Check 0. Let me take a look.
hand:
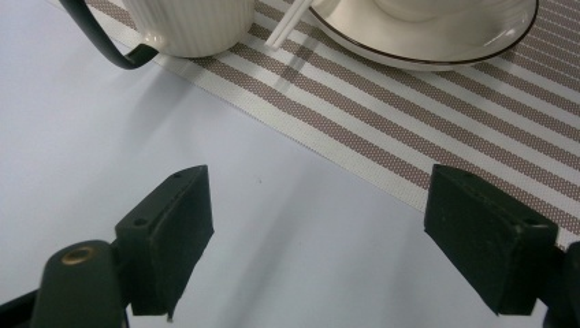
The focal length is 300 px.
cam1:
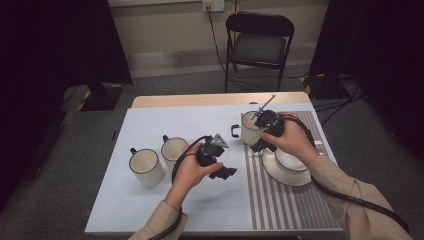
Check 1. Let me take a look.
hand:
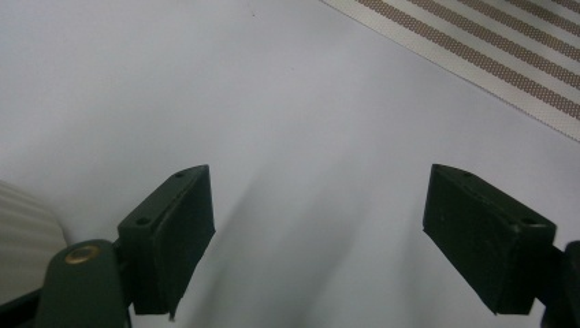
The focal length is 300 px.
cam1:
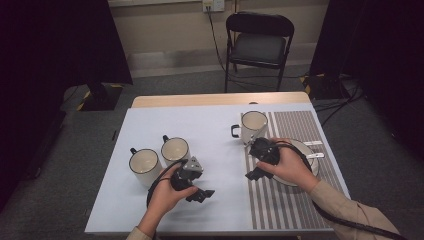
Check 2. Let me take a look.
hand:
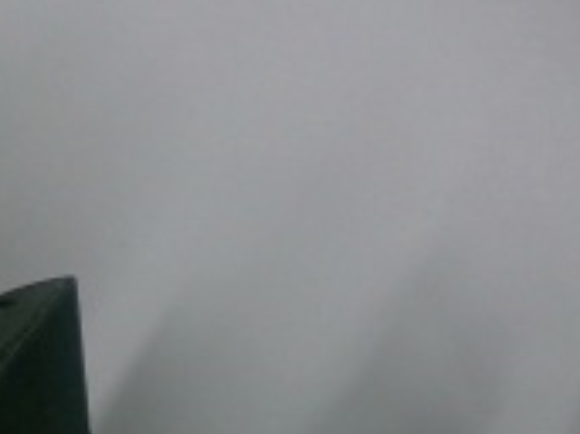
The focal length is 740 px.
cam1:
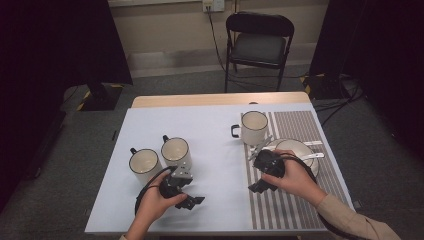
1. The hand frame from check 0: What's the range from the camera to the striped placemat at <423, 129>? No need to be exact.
Somewhere near 20 cm.
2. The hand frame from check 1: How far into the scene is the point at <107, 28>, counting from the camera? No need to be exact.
The depth is 16 cm.
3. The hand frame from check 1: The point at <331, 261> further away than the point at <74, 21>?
No.
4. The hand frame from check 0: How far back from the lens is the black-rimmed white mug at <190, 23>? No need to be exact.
About 18 cm from the camera.
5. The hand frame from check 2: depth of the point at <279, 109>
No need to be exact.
It's about 15 cm away.
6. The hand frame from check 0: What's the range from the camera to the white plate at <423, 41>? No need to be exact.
Estimated at 22 cm.
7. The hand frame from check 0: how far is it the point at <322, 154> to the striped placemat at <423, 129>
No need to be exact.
Estimated: 7 cm.
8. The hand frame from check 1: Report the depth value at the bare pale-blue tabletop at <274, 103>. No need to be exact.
Depth: 15 cm.
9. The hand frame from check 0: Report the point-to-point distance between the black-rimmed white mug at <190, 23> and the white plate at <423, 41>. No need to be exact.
Around 17 cm, point to point.
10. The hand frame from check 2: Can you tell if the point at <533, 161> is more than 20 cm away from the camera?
No.
